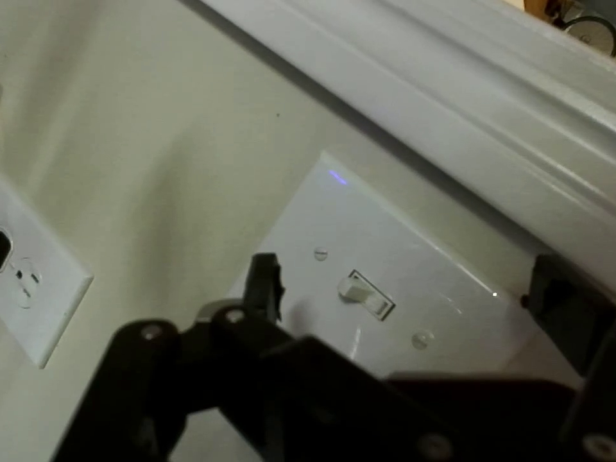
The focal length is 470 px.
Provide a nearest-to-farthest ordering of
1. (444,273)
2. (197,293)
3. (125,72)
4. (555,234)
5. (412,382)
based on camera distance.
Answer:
(412,382), (555,234), (444,273), (197,293), (125,72)

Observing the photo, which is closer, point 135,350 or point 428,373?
point 135,350

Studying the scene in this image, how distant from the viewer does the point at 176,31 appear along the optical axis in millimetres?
272

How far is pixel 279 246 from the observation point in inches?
9.30

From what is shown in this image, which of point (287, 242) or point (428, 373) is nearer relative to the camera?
point (428, 373)

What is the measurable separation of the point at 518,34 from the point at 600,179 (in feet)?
0.215

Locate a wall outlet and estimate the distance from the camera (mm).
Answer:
(29,276), 321 mm

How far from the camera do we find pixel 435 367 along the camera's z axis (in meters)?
0.201

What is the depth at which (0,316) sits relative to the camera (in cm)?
33.4

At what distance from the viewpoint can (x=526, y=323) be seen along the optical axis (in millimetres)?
186

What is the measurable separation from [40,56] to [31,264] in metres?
0.142

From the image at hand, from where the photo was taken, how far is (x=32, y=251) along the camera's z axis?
1.055 feet

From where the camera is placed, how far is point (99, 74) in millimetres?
299

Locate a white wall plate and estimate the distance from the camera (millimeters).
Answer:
(380,224), 212 millimeters

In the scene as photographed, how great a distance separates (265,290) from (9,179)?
292 mm

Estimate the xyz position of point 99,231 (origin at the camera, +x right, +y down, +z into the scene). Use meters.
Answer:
(-0.130, 0.000, 0.296)

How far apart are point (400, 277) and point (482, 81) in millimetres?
88

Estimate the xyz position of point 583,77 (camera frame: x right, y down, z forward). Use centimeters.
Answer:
(10.3, -5.7, 17.4)

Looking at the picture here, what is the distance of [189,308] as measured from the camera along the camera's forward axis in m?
0.264
